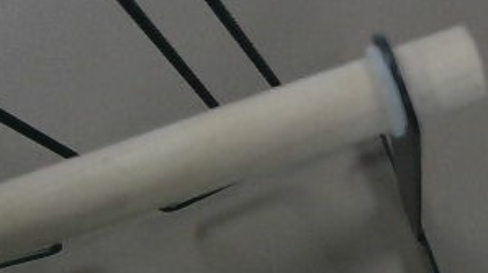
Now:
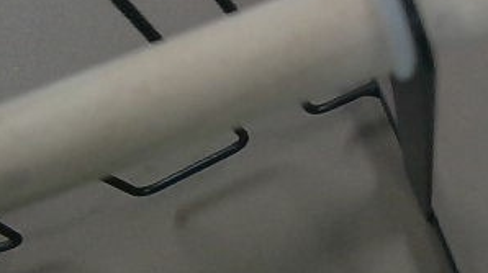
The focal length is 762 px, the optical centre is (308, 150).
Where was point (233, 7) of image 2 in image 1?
[252, 47]
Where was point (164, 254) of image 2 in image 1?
[186, 263]
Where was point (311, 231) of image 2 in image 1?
[317, 246]
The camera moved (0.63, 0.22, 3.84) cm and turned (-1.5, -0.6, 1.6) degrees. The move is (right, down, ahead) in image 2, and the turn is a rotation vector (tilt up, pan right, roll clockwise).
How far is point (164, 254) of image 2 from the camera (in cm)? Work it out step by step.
Match in image 1: (186, 263)
Lens distortion: small
With the camera's turn undone = (186, 263) rotated by (1.5, 0.6, -1.6) degrees = (197, 246)
Shift in x = 197 - 164 = 33 px
Pixels from centre = 197 - 308 = -111 px
Depth = (focal length × move right - pixels from centre × move ahead) / shift = (762 × 0.63 - (-111) × 3.84) / 33 = (480.06 - (-426.24)) / 33 = 906.3 / 33 = 27.5 cm
